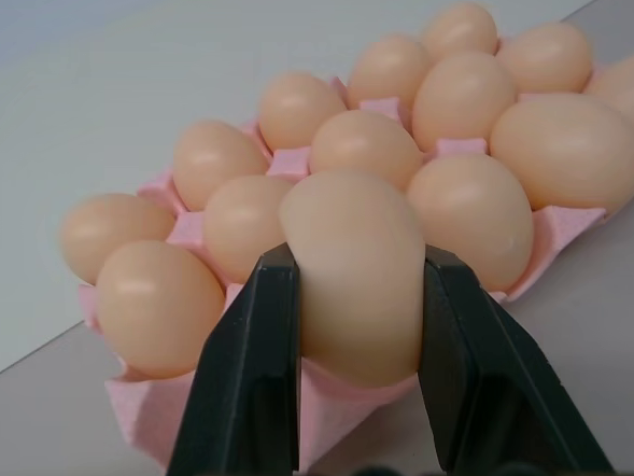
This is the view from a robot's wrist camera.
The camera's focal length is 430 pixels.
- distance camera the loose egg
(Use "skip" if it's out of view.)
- 3.2 inches
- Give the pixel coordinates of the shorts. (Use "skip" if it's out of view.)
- skip
